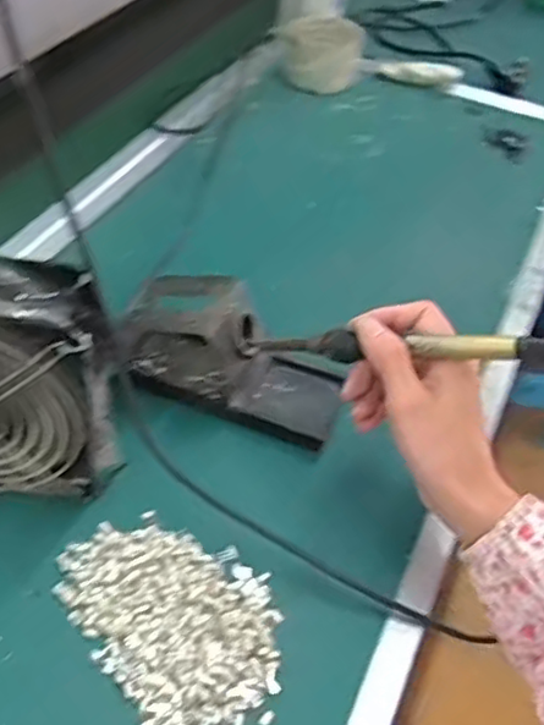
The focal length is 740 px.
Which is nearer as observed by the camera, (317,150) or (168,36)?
(317,150)

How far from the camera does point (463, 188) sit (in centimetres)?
81.1

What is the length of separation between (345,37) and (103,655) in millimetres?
817

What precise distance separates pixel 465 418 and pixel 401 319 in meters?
0.07

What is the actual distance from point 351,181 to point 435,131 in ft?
0.45

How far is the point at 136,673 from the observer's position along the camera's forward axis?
382 millimetres

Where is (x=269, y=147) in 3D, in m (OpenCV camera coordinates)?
(-0.006, -0.236, 0.842)

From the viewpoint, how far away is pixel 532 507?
0.41m

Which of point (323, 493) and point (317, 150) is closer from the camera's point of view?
point (323, 493)

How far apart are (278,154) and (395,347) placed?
0.48m

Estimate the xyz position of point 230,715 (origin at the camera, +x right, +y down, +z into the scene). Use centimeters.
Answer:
(-2.2, 18.6, 37.8)

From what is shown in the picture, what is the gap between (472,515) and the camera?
16.39 inches

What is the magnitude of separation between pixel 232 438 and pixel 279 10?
671 mm

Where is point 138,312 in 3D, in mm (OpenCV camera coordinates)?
(-95, -34, 516)

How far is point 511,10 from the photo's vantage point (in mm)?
1235

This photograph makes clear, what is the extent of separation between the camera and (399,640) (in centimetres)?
42.4

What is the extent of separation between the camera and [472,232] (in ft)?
2.58

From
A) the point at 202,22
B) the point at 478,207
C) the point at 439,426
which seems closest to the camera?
the point at 439,426

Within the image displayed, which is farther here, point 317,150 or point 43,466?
point 317,150

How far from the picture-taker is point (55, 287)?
39.3cm

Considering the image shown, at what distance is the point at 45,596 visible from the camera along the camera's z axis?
16.34 inches

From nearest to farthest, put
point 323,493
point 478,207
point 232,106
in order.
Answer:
point 323,493
point 478,207
point 232,106

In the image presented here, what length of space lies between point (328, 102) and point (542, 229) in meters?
0.32
